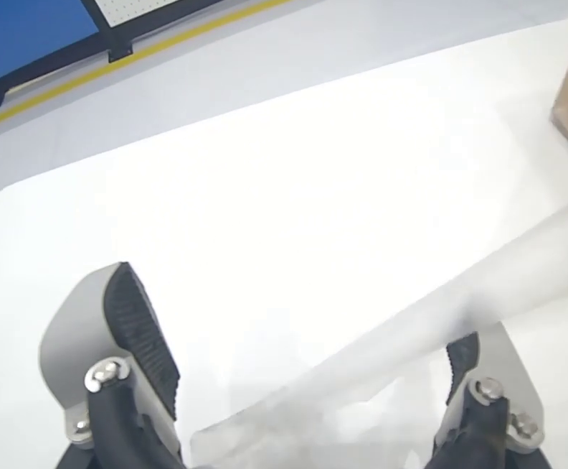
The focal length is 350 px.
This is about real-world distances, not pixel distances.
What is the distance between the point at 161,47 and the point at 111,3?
11.77 inches

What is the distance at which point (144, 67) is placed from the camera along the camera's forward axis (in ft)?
5.587

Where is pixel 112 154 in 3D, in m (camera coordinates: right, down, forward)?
(-0.150, -0.070, 0.311)

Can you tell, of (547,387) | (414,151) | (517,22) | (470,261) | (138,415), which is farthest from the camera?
(517,22)

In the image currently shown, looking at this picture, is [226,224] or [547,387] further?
[226,224]

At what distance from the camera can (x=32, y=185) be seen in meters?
0.317

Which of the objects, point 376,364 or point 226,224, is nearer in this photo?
point 376,364

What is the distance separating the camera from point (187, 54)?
5.512 ft

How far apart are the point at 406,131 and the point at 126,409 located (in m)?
0.236

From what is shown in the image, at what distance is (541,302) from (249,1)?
6.833 feet

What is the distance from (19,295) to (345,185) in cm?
24.8

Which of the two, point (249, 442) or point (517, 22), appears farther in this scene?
point (517, 22)

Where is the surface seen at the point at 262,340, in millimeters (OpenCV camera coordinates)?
(-12, 58, 184)

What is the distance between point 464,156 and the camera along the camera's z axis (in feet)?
0.726

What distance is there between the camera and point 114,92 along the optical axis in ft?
5.369

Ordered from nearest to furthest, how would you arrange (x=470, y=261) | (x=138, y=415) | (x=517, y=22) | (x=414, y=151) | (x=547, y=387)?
1. (x=138, y=415)
2. (x=547, y=387)
3. (x=470, y=261)
4. (x=414, y=151)
5. (x=517, y=22)

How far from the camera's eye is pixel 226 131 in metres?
0.289

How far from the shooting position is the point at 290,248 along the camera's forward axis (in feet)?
0.700

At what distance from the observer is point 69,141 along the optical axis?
149.1cm

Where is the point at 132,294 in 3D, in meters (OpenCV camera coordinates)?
(-0.048, 0.019, 0.108)

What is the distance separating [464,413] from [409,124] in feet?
0.698

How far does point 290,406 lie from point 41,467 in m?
0.146

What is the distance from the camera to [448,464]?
0.215ft
